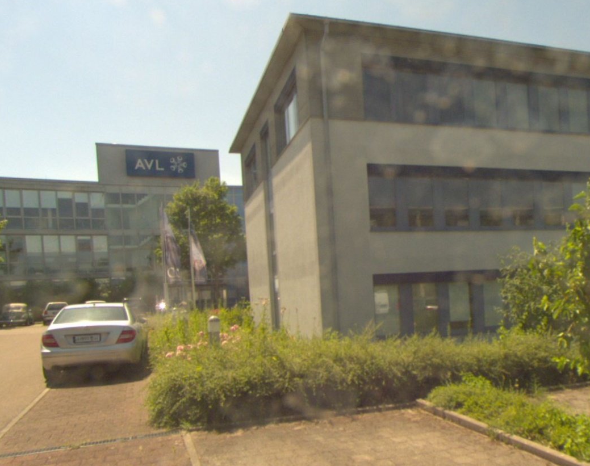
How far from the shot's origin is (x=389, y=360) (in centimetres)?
730

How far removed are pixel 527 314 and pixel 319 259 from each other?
6.29 meters

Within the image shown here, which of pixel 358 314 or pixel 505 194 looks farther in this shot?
pixel 505 194

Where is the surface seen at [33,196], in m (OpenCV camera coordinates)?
(-20.32, -2.56, 44.83)

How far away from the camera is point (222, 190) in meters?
40.6

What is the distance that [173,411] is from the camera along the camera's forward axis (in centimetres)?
592

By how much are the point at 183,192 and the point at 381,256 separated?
92.4ft

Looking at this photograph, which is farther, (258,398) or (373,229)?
(373,229)

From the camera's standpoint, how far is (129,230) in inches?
1845

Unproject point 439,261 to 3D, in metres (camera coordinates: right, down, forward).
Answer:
(4.48, 0.87, 15.30)

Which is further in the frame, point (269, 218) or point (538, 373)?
point (269, 218)

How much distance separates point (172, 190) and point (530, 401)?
4433 cm

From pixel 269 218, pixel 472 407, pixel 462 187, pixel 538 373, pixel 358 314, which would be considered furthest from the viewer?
pixel 269 218

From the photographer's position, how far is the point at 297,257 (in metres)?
17.0

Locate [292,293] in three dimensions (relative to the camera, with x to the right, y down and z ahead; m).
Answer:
(0.02, 2.13, 17.89)

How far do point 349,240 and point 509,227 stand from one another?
555 cm

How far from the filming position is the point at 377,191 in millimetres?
15430

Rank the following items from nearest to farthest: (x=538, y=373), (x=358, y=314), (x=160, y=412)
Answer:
1. (x=160, y=412)
2. (x=538, y=373)
3. (x=358, y=314)

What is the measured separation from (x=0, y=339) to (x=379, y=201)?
19289mm

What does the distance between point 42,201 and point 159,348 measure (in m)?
37.6

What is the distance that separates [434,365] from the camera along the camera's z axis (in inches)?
268

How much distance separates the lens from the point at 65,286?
1624 inches

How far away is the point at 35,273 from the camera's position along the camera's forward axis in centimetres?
4388
